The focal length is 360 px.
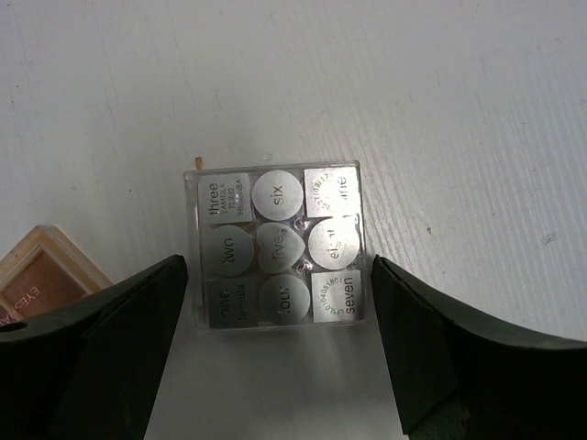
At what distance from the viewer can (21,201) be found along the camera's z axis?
0.15m

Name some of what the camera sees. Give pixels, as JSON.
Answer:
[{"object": "clear white-grid palette", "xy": [276, 246]}]

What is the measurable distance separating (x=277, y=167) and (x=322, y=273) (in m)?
0.05

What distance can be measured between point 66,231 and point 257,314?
89mm

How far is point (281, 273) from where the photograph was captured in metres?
0.14

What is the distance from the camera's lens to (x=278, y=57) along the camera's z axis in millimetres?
153

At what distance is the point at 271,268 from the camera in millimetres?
139

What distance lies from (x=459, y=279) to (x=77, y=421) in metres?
0.14

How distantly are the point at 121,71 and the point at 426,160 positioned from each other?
0.446ft

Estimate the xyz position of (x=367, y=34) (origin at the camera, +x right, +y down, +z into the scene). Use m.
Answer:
(0.032, -0.082, 0.153)

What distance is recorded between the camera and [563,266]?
0.15 metres

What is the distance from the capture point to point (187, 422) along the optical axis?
0.15 meters

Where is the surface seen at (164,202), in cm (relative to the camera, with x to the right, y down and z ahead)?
(-5.4, -1.0, 15.1)

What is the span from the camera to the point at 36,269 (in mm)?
144

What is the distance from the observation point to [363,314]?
0.14 metres
